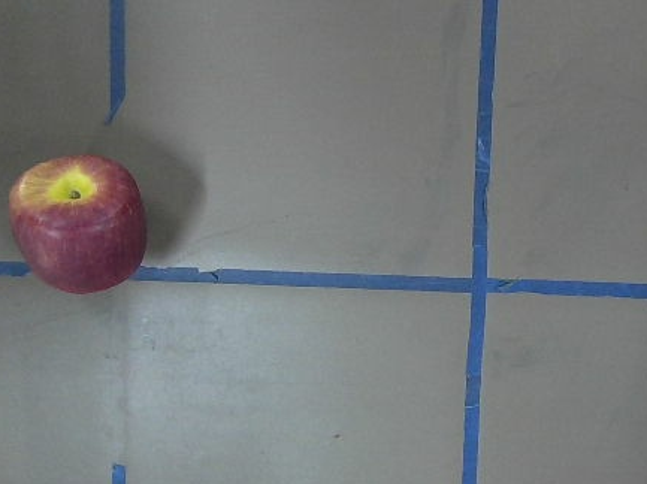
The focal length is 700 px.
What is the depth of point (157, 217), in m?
0.467
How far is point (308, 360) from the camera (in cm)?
47.5
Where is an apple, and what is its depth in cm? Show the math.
Position in the image: (78, 218)
Endpoints: (62, 158), (95, 290)
Span in the image = √((95 - 62)² + (290 - 158)²) = 136 px
Physical span ≈ 8.2 cm
Distance from the camera = focal length × physical span / span in the image = 700 × 8.2 / 136 = 42.2 cm
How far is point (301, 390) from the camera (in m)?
0.477
